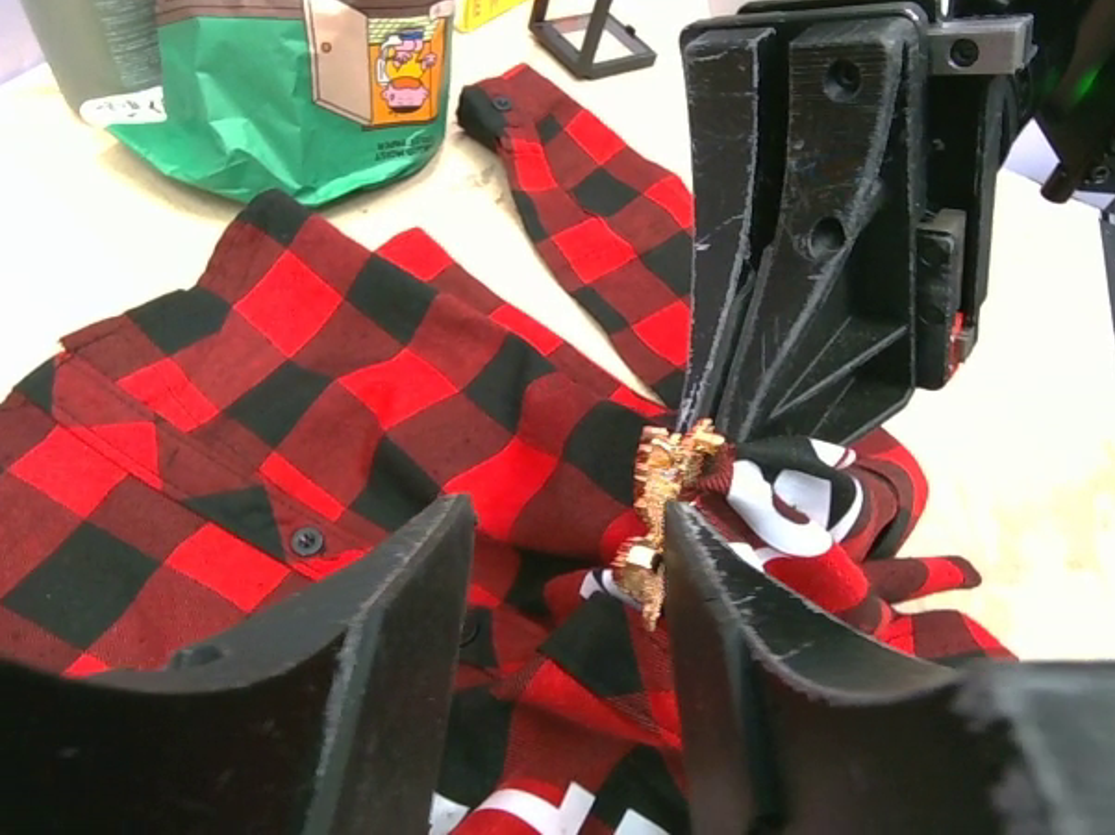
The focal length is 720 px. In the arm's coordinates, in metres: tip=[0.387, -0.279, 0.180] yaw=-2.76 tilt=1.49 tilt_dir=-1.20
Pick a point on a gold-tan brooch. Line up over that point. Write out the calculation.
Gold-tan brooch: at (669, 465)
Spot straight below the gripper: (507, 711)
Gap right in the picture ≈ 0.023 m
Gap up in the picture ≈ 0.014 m
Picture right, in the arm's axes = (cos(yaw), sin(yaw)) = (cos(-2.76), sin(-2.76)) = (-0.928, -0.372)
Picture up, in the arm's axes = (-sin(yaw), cos(yaw)) = (0.372, -0.928)
Move = gap right * picture right + gap up * picture up = 0.023 * (-0.928, -0.372) + 0.014 * (0.372, -0.928) = (-0.016, -0.022) m
Target = tip + move = (0.387, -0.279) + (-0.016, -0.022) = (0.371, -0.301) m
Distance to move = sqrt((-0.016)^2 + (-0.022)^2) = 0.027 m
Already lined up (within 0.02 m)? 0.027 >= 0.02, so no
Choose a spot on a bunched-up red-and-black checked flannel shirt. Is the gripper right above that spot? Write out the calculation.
Bunched-up red-and-black checked flannel shirt: at (228, 437)
Spot straight below the gripper: (507, 711)
Gap right in the picture ≈ -0.129 m
Gap up in the picture ≈ 0.103 m
Picture right, in the arm's axes = (cos(yaw), sin(yaw)) = (cos(-2.76), sin(-2.76)) = (-0.928, -0.372)
Picture up, in the arm's axes = (-sin(yaw), cos(yaw)) = (0.372, -0.928)
Move = gap right * picture right + gap up * picture up = -0.129 * (-0.928, -0.372) + 0.103 * (0.372, -0.928) = (0.158, -0.048) m
Target = tip + move = (0.387, -0.279) + (0.158, -0.048) = (0.545, -0.327) m
Distance to move = sqrt(0.158^2 + (-0.048)^2) = 0.165 m
Lined up (within 0.02 m)? 0.165 >= 0.02, so no
